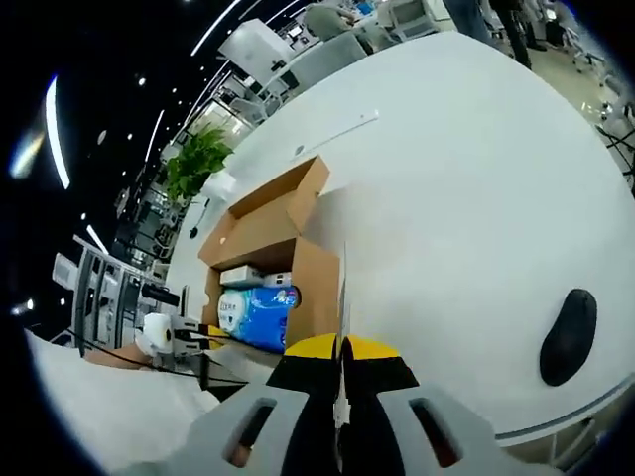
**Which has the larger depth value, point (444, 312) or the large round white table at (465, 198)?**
The large round white table at (465, 198).

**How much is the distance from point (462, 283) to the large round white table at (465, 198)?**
0.111 m.

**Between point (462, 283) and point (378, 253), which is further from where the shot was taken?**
Point (378, 253).

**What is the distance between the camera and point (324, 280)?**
0.275 m.

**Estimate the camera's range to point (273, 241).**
0.288 m.

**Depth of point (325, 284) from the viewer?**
0.274 m.

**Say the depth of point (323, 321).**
0.252 m.

